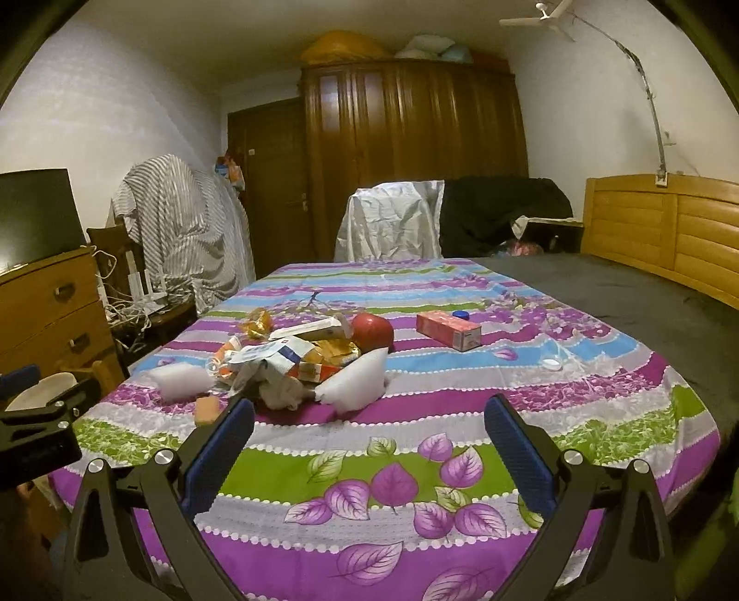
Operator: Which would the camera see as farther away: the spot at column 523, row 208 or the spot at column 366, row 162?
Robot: The spot at column 366, row 162
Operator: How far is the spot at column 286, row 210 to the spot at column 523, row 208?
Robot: 206 cm
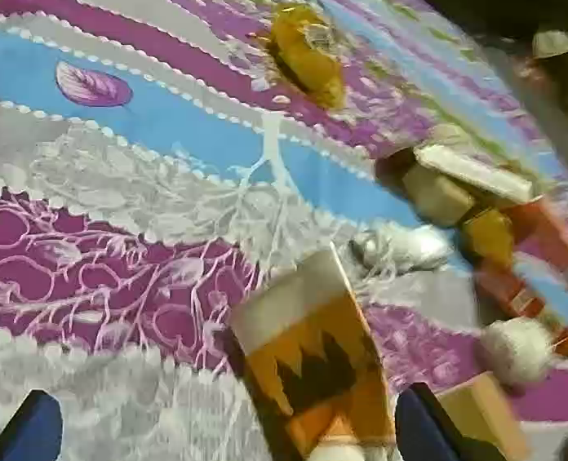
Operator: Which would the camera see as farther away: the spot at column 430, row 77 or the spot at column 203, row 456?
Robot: The spot at column 430, row 77
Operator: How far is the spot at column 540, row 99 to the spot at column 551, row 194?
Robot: 84 cm
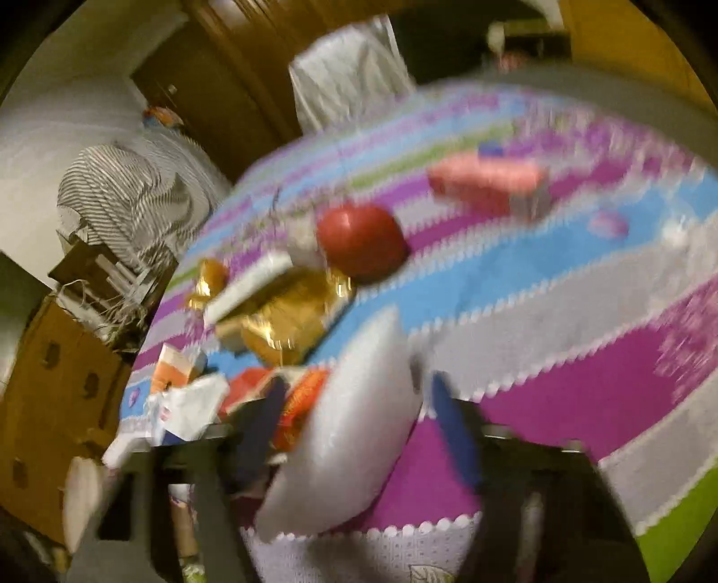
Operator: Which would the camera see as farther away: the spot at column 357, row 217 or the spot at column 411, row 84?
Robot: The spot at column 411, row 84
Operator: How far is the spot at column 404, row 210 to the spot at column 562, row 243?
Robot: 17 cm
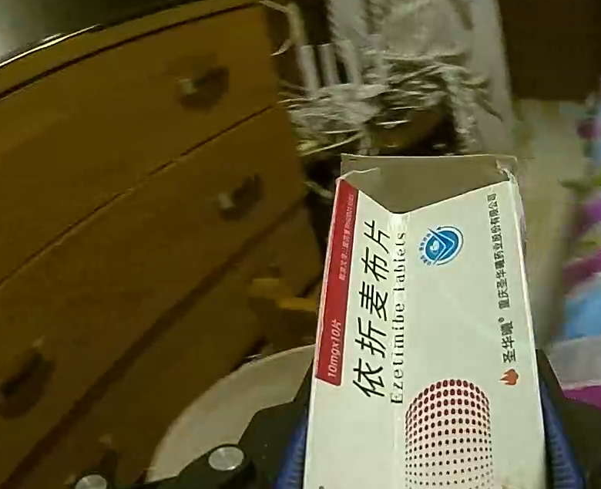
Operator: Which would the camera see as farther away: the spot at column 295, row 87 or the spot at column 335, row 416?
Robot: The spot at column 295, row 87
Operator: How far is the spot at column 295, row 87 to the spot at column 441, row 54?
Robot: 41 cm
